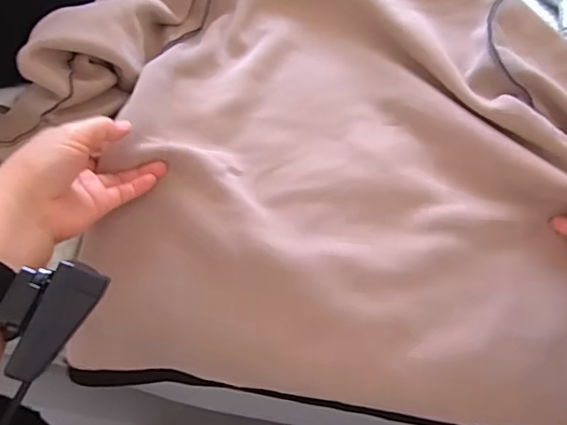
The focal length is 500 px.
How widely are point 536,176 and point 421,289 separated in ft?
0.485

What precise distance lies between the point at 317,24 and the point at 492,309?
353 mm

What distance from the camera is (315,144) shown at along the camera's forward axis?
1.620 feet

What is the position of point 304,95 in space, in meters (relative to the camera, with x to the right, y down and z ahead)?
(0.021, -0.126, 0.527)

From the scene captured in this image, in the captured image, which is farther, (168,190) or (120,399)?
(120,399)

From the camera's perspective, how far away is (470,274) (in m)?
0.427

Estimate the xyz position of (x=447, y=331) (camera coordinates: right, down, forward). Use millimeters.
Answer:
(129, 93, 412)

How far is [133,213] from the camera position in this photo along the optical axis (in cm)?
42.2

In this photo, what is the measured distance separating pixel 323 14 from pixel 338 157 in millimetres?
195

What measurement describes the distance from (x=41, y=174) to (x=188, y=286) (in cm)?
15.1

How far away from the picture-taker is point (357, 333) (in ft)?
1.374

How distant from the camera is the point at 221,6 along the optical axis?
0.579 m

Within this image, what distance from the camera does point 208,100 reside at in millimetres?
491

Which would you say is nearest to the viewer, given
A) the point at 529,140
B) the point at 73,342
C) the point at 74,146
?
the point at 74,146

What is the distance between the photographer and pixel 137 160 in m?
0.427

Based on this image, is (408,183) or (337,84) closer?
(408,183)

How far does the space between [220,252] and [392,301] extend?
14.8 centimetres

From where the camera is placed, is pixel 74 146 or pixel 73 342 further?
pixel 73 342

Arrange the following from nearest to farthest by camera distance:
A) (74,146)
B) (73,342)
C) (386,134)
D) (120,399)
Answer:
(74,146)
(73,342)
(386,134)
(120,399)

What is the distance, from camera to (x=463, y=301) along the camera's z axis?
16.45 inches

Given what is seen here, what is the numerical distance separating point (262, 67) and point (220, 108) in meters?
0.075

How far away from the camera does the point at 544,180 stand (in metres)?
0.447

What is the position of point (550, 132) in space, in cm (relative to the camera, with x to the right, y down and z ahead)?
(23.7, -7.3, 45.4)
